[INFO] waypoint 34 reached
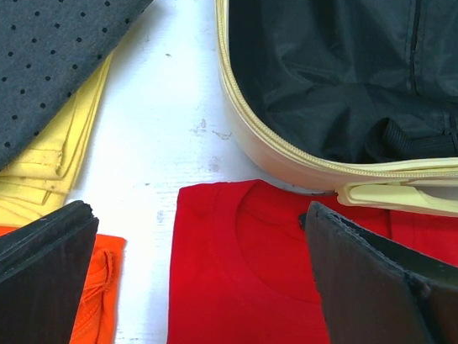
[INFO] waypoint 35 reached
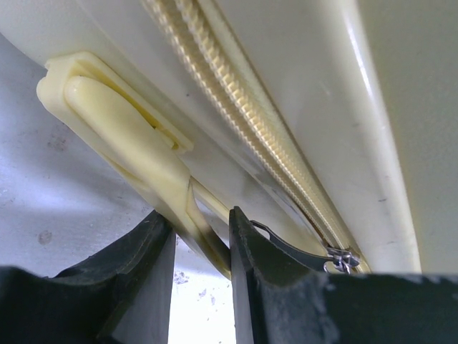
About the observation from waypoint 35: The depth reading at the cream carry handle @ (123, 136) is 9 cm.
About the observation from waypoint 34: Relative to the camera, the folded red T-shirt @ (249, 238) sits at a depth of 31 cm.
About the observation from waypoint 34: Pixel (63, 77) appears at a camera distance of 28 cm.
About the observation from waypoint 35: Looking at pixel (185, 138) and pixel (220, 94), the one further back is pixel (185, 138).
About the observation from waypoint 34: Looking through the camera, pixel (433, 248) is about 31 cm away.
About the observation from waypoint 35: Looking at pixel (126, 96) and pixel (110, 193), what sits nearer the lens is pixel (126, 96).
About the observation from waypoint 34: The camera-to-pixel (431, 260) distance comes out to 9 cm.
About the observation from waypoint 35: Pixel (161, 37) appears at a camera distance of 7 cm.
